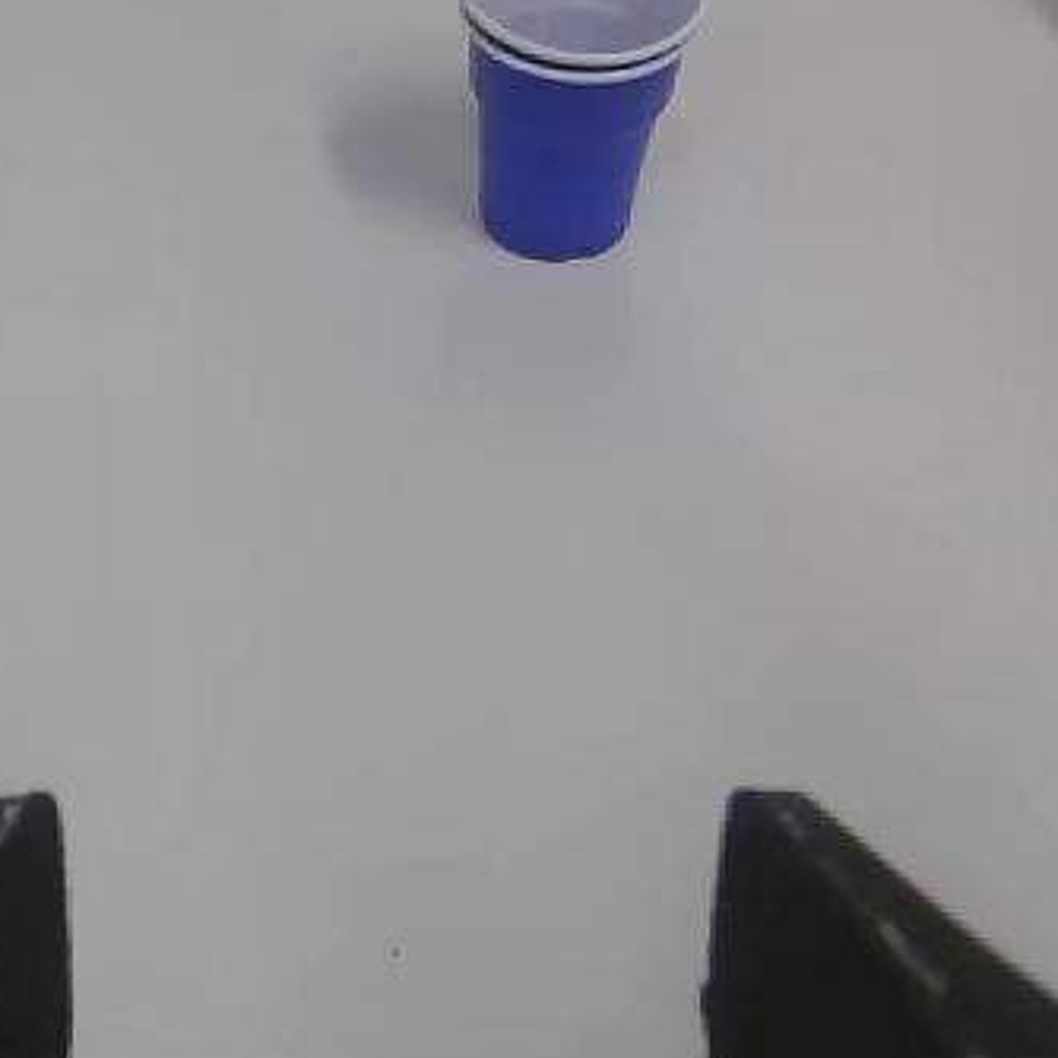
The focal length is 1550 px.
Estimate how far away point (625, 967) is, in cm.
35.6
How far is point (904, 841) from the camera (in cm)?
37.5
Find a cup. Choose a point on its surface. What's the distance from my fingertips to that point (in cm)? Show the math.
Where the fingertips would meet: pixel (387, 907), depth: about 12.0 cm
Cup: pixel (581, 7), depth: about 48.7 cm
Ahead = object depth - fingertip depth = 48.7 - 12.0 = 36.7 cm
Right of the fingertips: about 6.7 cm
Down from the fingertips: about -18.4 cm
Total distance = sqrt(ahead^2 + right^2 + down^2) = sqrt(36.7^2 + 6.7^2 + (-18.4)^2) = 41.6 cm
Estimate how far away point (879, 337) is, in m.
0.481
